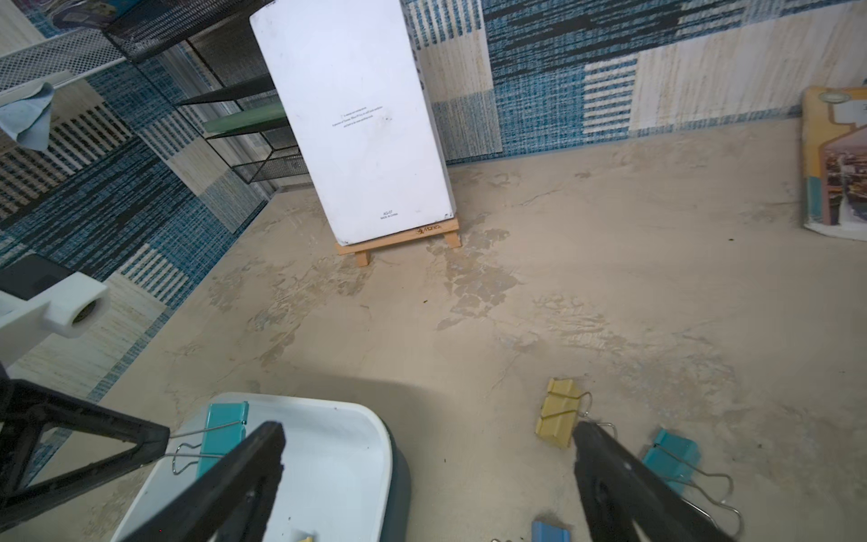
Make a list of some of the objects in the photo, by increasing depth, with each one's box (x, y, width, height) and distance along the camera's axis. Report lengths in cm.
1. white plastic tray: [112, 392, 280, 150], 29.0 cm
2. white box: [250, 0, 205, 245], 35.7 cm
3. wooden stand: [336, 216, 125, 51], 42.4 cm
4. green folder: [203, 102, 83, 32], 51.2 cm

